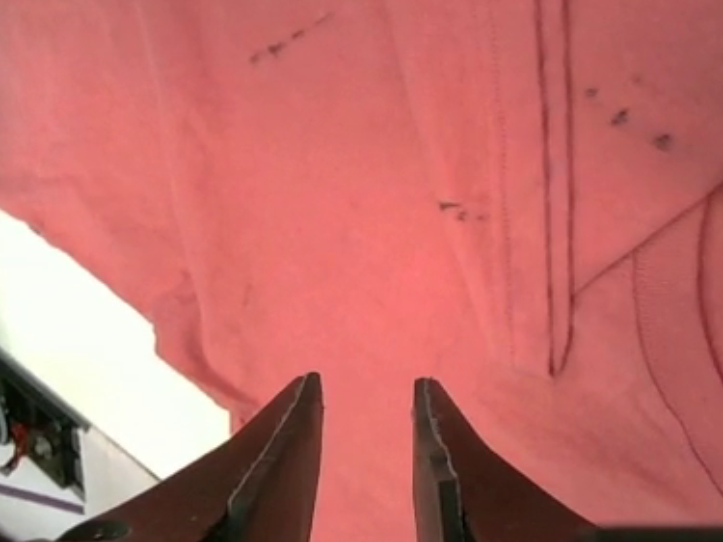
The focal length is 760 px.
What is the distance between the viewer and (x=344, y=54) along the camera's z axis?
0.303 m

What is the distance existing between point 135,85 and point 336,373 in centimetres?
18.4

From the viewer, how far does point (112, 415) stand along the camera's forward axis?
1.713ft

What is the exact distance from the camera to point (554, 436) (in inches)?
11.06

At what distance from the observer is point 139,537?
73 millimetres

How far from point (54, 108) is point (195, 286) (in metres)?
0.154

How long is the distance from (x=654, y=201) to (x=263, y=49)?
0.181 meters

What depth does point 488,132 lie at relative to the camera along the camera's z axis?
0.266 metres

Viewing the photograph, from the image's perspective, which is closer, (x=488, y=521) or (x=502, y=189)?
(x=488, y=521)

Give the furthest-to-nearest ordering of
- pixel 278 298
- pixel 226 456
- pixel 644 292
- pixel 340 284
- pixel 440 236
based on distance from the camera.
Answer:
pixel 278 298 → pixel 340 284 → pixel 440 236 → pixel 644 292 → pixel 226 456

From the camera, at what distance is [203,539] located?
71 mm

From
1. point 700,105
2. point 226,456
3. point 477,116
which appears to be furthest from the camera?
point 477,116

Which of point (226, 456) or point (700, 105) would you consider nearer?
point (226, 456)

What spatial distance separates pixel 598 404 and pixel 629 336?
30 mm

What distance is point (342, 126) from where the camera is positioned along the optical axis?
31.2 cm

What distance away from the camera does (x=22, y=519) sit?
0.712m

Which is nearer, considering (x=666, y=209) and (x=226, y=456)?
(x=226, y=456)

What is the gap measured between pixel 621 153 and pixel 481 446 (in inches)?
6.22

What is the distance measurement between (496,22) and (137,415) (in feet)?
1.170

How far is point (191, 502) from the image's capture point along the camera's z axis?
8.5 cm

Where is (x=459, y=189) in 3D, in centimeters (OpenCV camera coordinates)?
(3.7, -3.0, 28.1)

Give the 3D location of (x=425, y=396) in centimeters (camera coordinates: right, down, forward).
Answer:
(1.1, 2.2, 13.3)

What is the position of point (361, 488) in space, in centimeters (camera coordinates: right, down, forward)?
(0.0, 10.4, 35.5)
